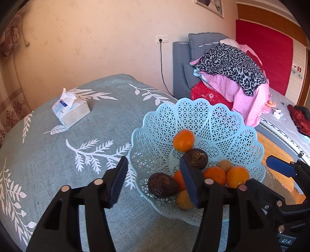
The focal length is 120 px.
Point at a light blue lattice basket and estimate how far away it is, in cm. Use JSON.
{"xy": [213, 120], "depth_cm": 22.1}
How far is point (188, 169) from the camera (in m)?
0.092
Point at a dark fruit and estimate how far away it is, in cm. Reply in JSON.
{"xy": [196, 158], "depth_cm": 16.8}
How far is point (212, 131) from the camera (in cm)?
22.1
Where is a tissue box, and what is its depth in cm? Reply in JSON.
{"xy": [70, 112], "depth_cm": 26.2}
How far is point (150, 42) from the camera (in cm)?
105.8
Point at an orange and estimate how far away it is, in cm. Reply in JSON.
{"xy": [183, 140], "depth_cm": 18.0}
